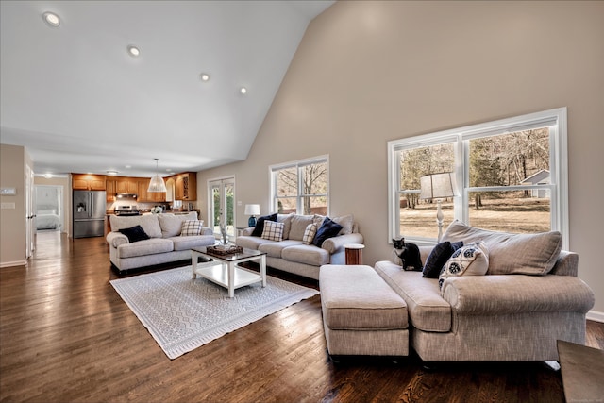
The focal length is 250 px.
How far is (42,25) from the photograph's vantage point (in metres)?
3.02

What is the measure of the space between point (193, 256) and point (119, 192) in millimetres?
7791

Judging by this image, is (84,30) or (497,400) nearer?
(497,400)

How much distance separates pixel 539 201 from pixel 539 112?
96 cm

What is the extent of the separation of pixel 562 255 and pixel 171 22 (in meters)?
5.04

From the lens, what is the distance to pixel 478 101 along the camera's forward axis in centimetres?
307

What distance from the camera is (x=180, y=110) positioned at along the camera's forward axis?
15.6 ft

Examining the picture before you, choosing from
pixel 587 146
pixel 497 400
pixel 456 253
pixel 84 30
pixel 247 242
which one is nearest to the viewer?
pixel 497 400

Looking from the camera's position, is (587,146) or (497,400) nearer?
(497,400)

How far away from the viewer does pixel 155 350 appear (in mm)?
1986

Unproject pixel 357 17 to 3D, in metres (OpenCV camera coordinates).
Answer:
(0.89, -2.95, 4.06)

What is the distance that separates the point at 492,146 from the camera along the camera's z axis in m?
3.12

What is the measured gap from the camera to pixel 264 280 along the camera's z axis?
339cm

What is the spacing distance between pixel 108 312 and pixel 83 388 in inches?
50.0

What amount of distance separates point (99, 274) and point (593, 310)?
6.35 meters

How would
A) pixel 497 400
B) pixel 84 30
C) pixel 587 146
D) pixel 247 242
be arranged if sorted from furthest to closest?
pixel 247 242 > pixel 84 30 > pixel 587 146 > pixel 497 400

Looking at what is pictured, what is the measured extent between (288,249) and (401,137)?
2378mm

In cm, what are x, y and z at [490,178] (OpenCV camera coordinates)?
(233, -28, 313)

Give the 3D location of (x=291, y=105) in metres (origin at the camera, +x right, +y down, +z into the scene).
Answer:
(-0.23, -2.03, 5.35)

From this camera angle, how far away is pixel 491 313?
165 centimetres

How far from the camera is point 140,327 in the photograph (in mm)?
2363

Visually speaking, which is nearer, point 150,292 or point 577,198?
point 577,198

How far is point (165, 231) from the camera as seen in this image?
16.7 ft
